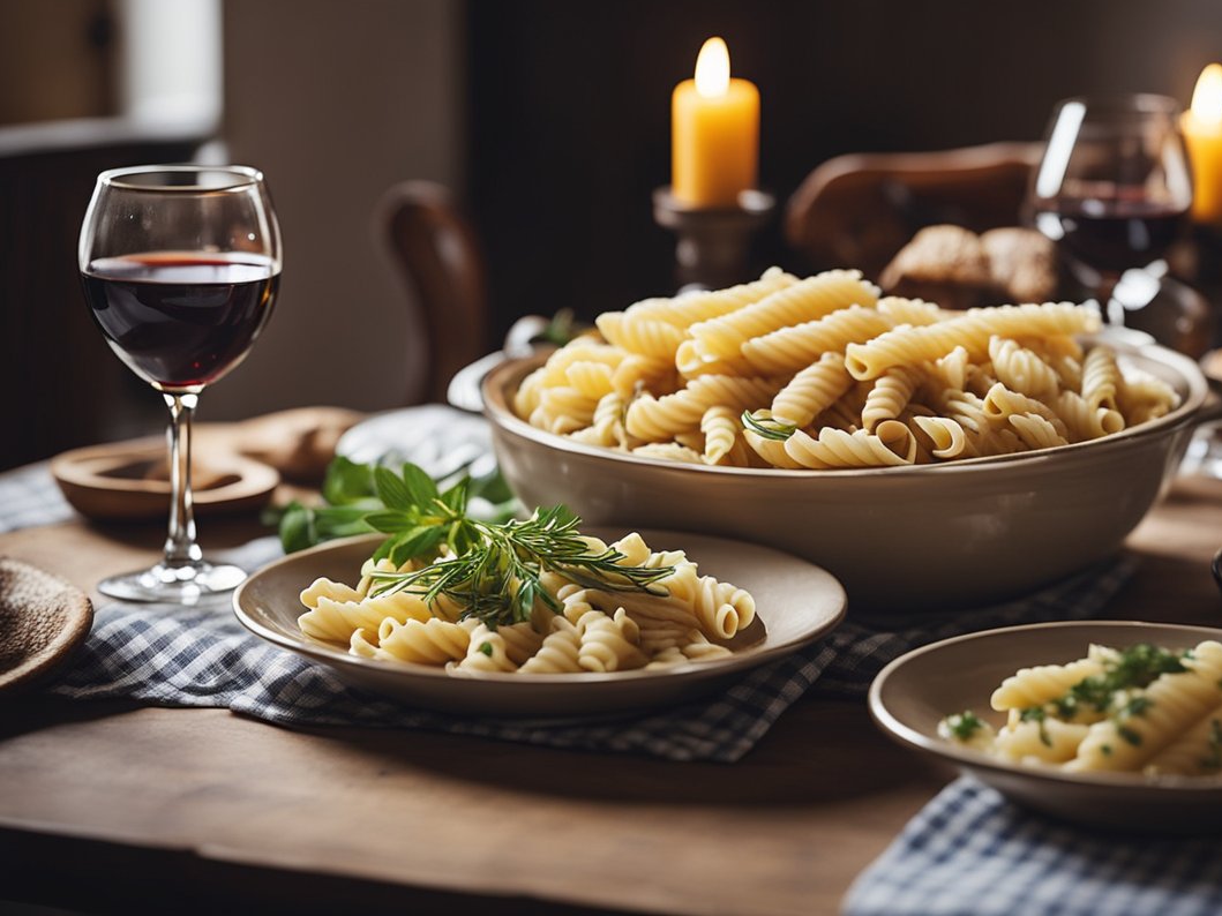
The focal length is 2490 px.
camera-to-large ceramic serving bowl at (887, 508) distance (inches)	43.2
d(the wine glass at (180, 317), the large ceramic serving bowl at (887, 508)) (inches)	13.1
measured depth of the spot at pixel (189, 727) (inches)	40.8
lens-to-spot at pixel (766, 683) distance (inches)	41.2
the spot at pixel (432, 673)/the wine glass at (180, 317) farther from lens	wine glass at (180, 317)
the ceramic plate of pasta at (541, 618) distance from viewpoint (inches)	40.1
